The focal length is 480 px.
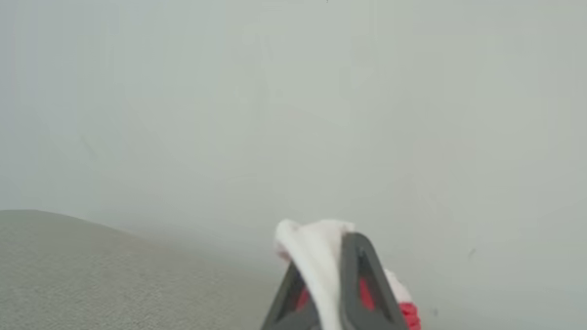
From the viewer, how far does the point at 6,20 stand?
2.627 ft

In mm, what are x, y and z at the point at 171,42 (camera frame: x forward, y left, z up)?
(645, 149, 150)

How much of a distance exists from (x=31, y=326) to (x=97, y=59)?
0.449 m

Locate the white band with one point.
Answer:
[325, 306]

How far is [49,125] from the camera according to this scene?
825mm

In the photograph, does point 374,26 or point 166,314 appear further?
point 374,26

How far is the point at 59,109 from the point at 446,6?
24.02 inches

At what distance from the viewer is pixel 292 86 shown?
568 mm

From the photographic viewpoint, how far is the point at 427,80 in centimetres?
48.2

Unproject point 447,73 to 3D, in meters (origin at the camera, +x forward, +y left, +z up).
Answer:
(0.470, -0.150, 0.089)

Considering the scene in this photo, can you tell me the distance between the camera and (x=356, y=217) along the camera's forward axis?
22.30 inches

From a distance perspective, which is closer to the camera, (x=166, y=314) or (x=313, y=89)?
(x=166, y=314)

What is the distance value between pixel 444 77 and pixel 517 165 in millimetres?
112

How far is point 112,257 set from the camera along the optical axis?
0.472 meters

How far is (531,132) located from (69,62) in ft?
2.093

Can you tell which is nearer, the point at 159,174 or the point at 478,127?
the point at 478,127

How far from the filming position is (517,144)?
0.449 m

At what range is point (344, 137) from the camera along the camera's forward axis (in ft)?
1.803
